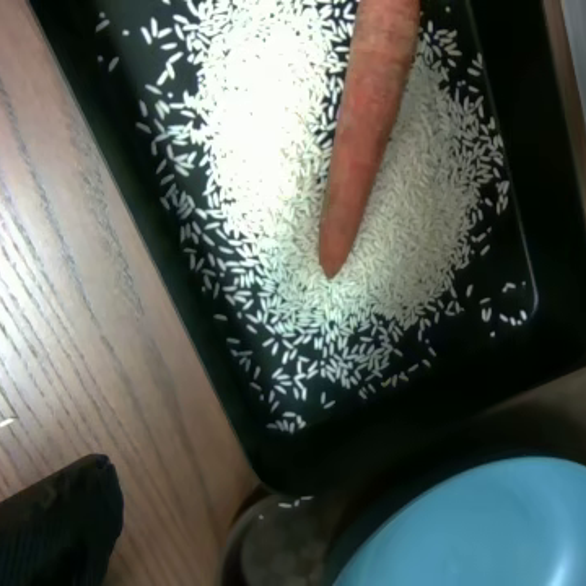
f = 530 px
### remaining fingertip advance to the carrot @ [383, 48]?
~167mm

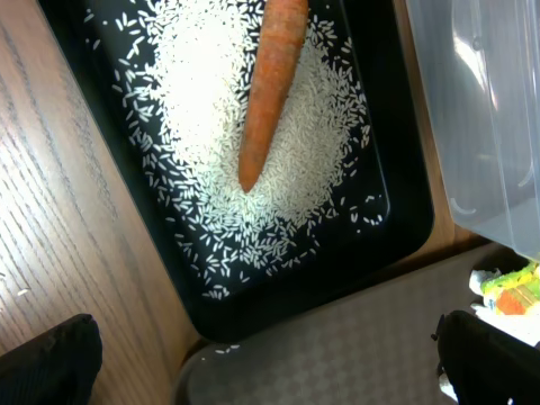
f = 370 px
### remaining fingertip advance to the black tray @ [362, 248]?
~179mm

